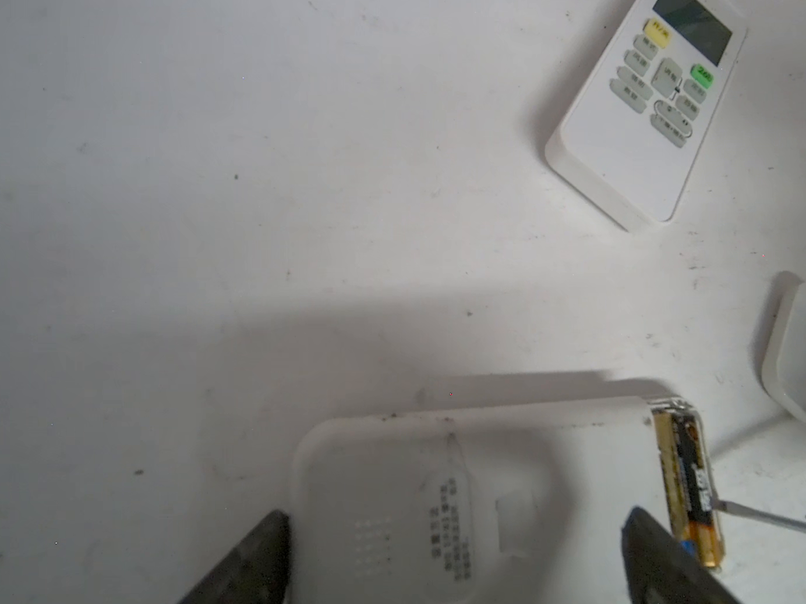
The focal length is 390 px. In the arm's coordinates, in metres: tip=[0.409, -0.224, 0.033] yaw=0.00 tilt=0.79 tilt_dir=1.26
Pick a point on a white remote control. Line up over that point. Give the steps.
White remote control: at (412, 505)
Spot straight below the gripper: (447, 525)
Offset right in the image ≈ -0.009 m
Offset up in the image ≈ 0.005 m
Image right, in the arm's axes = (cos(yaw), sin(yaw)) = (cos(0.00), sin(0.00)) = (1.000, 0.000)
Image up, in the arm's axes = (-sin(yaw), cos(yaw)) = (0.000, 1.000)
Move = offset right × image right + offset up × image up = -0.009 × (1.000, 0.000) + 0.005 × (0.000, 1.000) = (-0.009, 0.005) m
Target = tip + move = (0.409, -0.224) + (-0.009, 0.005) = (0.400, -0.219) m
Length of the move = √((-0.009)² + 0.005²) = 0.010 m
Lined up before the move (within 0.02 m)? 0.010 < 0.02, so yes
